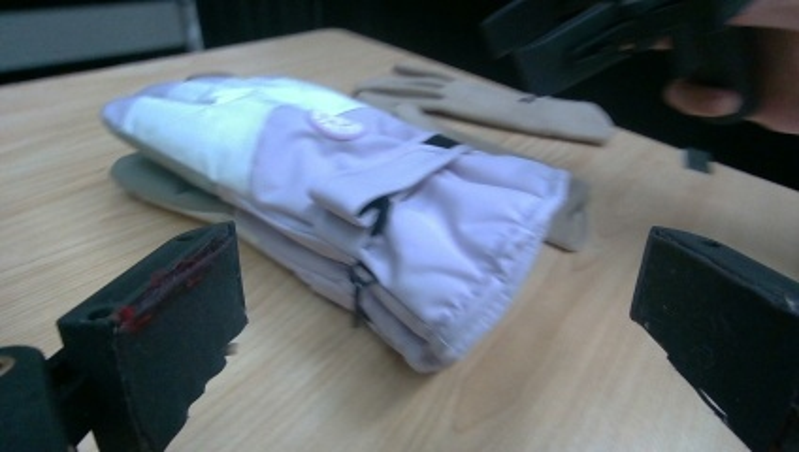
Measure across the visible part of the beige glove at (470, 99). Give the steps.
Physical size ≈ 24.5 cm
Edge pixels: (364, 81), (611, 123)
Size in the image = √((611 − 364)² + (123 − 81)²) = 251 px
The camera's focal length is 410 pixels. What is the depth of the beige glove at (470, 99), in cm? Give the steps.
Depth = focal length × physical size ÷ size in the image = 410 × 24.5 ÷ 251 = 40.0 cm
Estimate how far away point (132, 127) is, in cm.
21.9
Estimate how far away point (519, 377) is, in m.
0.186
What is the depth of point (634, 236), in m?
0.277
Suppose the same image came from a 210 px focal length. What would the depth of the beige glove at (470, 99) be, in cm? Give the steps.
Depth = focal length × physical size ÷ size in the image = 210 × 24.5 ÷ 251 = 20.5 cm
